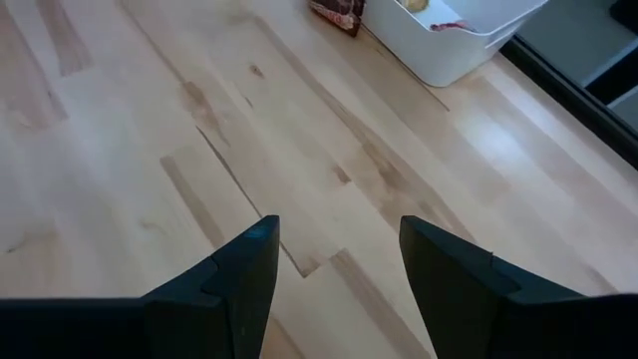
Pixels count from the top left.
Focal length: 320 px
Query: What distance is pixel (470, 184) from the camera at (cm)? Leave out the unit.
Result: 30.9
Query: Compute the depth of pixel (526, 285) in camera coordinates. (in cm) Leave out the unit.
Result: 6.3
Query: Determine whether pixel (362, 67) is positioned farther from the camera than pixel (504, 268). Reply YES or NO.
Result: YES
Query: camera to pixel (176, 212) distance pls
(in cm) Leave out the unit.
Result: 26.3
